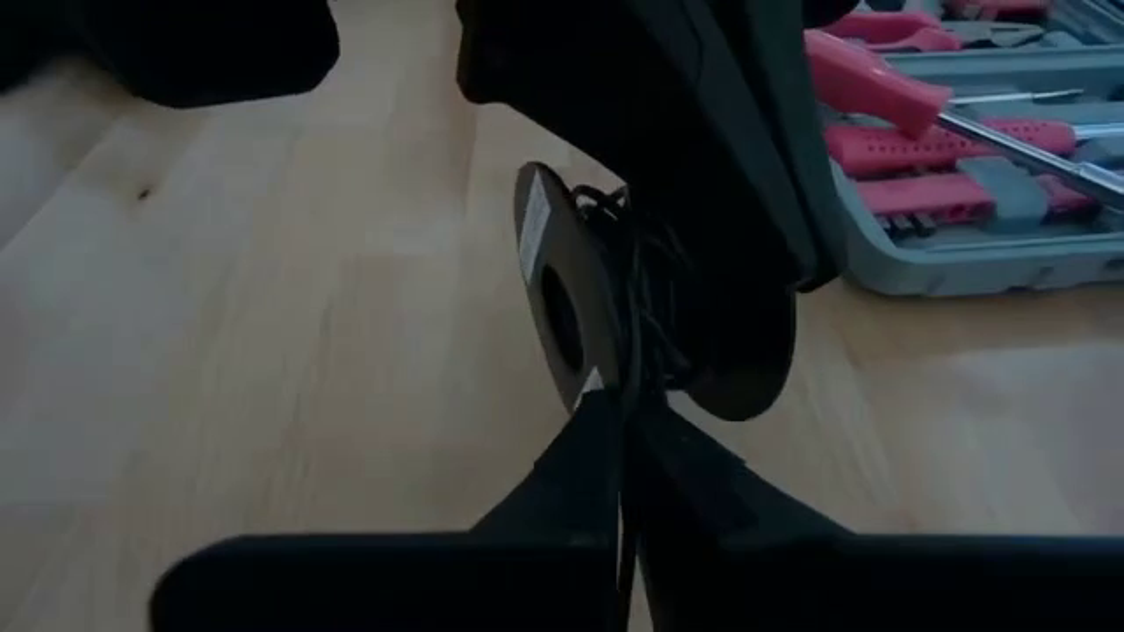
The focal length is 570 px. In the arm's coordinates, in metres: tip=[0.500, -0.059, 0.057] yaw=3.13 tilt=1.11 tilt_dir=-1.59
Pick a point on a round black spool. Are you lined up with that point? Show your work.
Round black spool: at (605, 301)
Where the gripper would land if it went straight down: (620, 416)
Error right in the picture ~ -0.003 m
Error up in the picture ~ 0.016 m
Picture right, in the arm's axes = (cos(yaw), sin(yaw)) = (cos(3.13), sin(3.13)) = (-1.000, 0.012)
Picture up, in the arm's axes = (-sin(yaw), cos(yaw)) = (-0.012, -1.000)
Move = error right * picture right + error up * picture up = -0.003 * (-1.000, 0.012) + 0.016 * (-0.012, -1.000) = (0.003, -0.016) m
New position = tip + move = (0.500, -0.059) + (0.003, -0.016) = (0.503, -0.075) m
Distance to move = sqrt(0.003**2 + (-0.016)**2) = 0.016 m
Lined up (within 0.02 m)? 0.016 < 0.02, so yes
